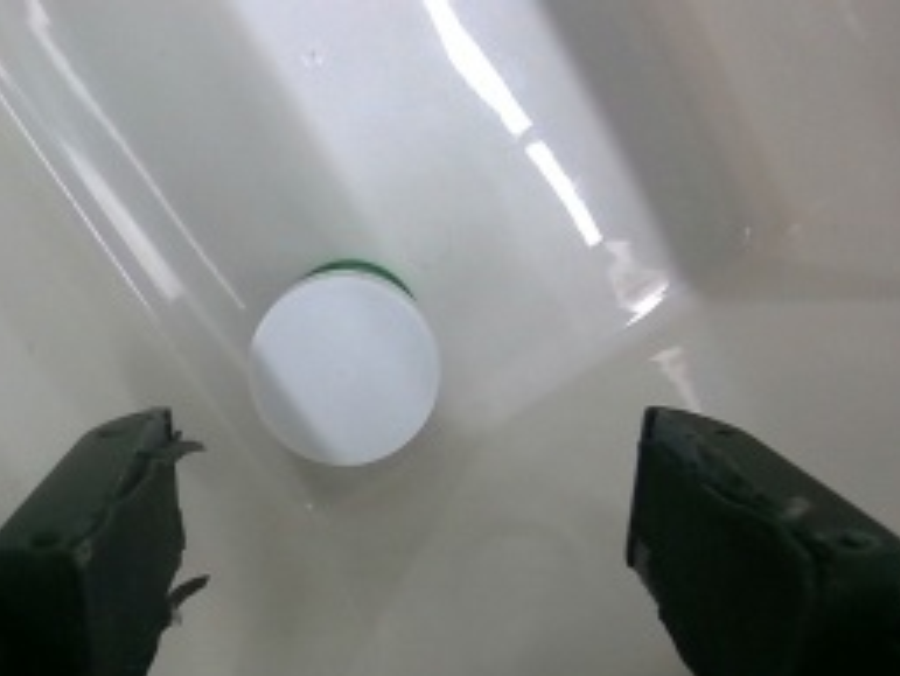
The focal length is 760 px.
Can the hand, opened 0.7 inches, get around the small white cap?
nope
